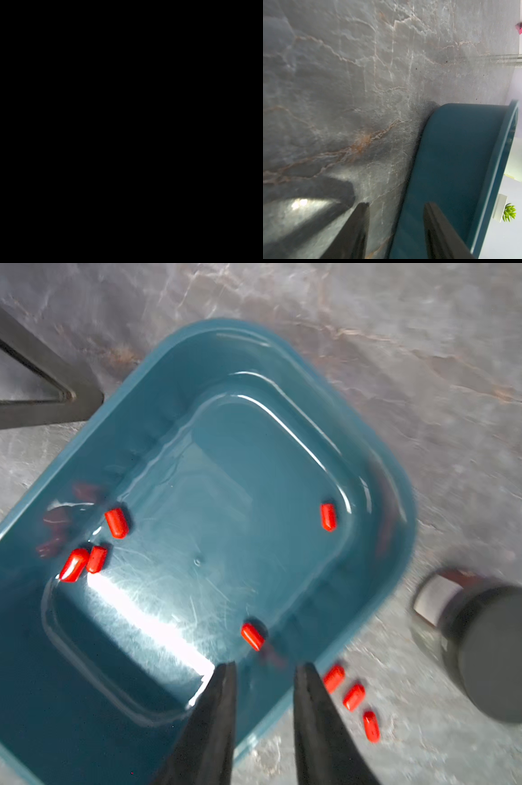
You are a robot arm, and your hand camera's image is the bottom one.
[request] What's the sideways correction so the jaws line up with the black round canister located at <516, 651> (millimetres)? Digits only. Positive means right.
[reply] 134
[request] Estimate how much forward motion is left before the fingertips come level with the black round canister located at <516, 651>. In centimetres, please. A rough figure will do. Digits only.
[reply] 5
